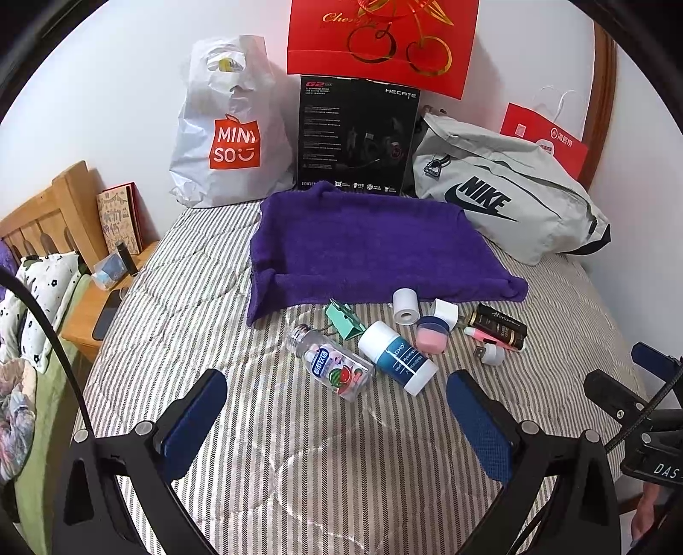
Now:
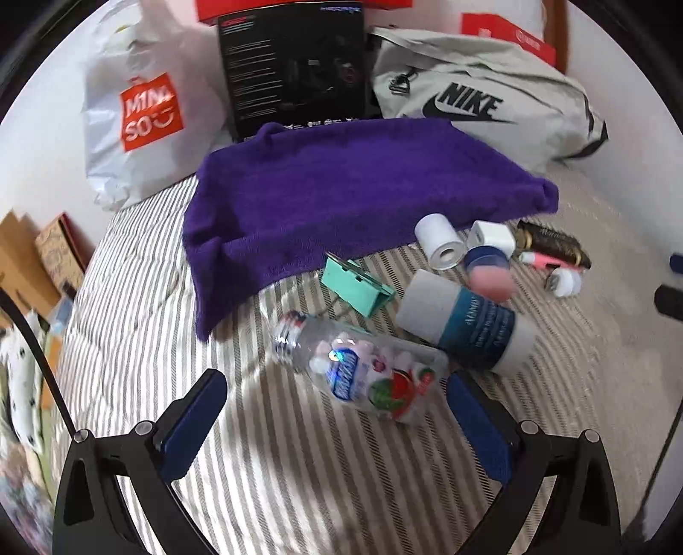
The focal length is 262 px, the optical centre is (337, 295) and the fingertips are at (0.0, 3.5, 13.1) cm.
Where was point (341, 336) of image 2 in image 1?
[326, 344]
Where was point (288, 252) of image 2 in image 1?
[312, 291]
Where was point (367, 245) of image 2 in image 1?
[362, 298]
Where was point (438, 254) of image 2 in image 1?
[400, 314]
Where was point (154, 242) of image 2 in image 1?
[220, 248]
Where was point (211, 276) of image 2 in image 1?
[263, 293]
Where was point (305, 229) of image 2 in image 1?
[326, 281]
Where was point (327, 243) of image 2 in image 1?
[336, 292]
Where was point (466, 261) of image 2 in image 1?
[418, 323]
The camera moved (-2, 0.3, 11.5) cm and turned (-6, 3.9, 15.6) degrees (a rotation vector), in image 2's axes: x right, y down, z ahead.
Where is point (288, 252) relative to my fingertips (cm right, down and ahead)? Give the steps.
Same point in image 1: (312, 291)
Lens distortion: small
Without the rotation = (312, 291) rotated by (6, -3.9, -15.6) degrees = (290, 273)
Parallax in y = 273 − 252 = 21 px
Pixels from centre = 273 − 295 = -22 px
Depth = (focal length × move down − pixels from centre × move ahead) ÷ parallax = (262 × 0.3 − (-22) × 11.5) ÷ 21 = (78.6 − (-253)) ÷ 21 = 331.6 ÷ 21 = 15.8 cm
Right of the camera = (x − centre x) × depth ÷ focal length = (288 − 337) × 15.8 ÷ 262 = -3.0 cm
Down from the camera = (y − centre y) × depth ÷ focal length = (252 − 295) × 15.8 ÷ 262 = -2.6 cm
From the fingertips = (right, down, depth) − fingertips = (-3.0, -2.6, 15.8) − (0.0, 3.5, 13.1) = (-3.0, -6.1, 2.7) cm
Between the fingers? no
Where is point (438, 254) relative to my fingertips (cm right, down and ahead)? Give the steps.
Same point in image 1: (400, 314)
Lens distortion: too large to triangulate
Depth ≈ 16.6 cm
Right of the camera ≈ 6.8 cm
Down from the camera ≈ -2.8 cm
From the fingertips = (right, down, depth) − fingertips = (6.8, -2.8, 16.6) − (0.0, 3.5, 13.1) = (6.8, -6.3, 3.5) cm
Between the fingers? no
